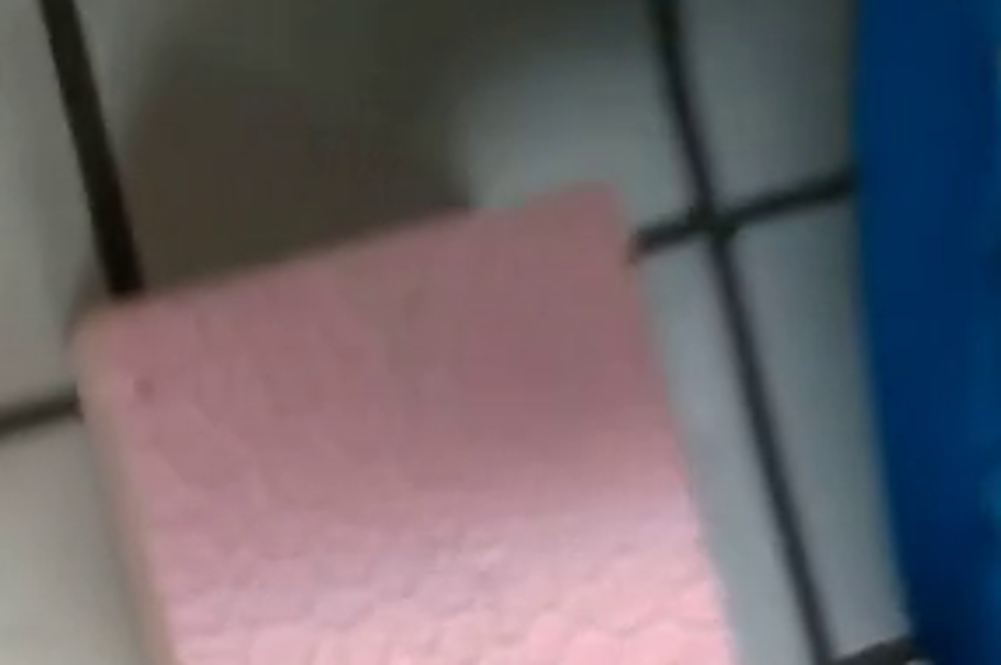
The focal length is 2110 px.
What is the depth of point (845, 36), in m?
0.189
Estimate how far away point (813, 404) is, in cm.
18.6
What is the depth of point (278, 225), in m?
0.172
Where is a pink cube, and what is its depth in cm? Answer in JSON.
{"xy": [393, 460], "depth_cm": 14.0}
